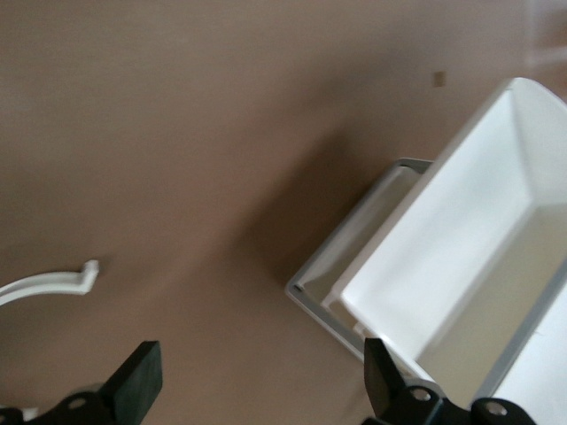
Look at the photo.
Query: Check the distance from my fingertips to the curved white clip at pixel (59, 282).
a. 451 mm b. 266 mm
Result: b. 266 mm
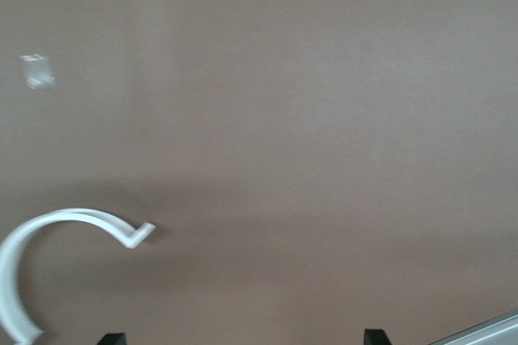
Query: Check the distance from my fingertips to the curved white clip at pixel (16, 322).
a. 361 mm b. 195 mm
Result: a. 361 mm
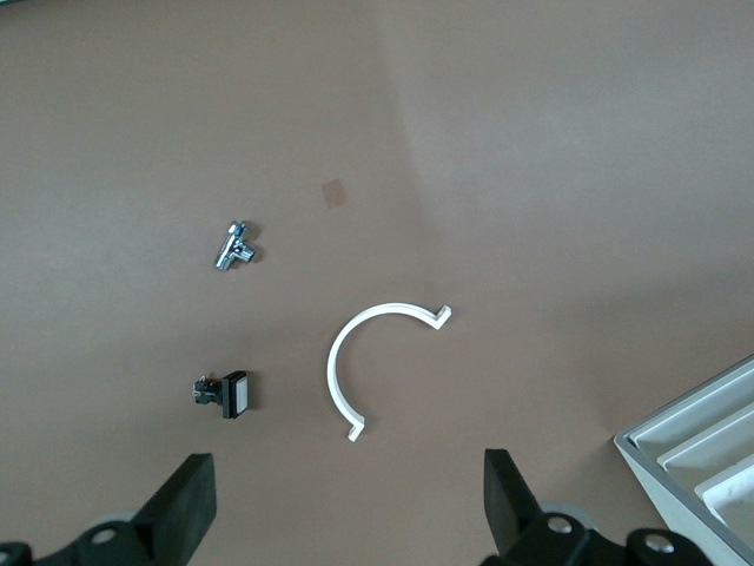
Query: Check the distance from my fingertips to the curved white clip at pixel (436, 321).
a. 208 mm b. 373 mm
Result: b. 373 mm
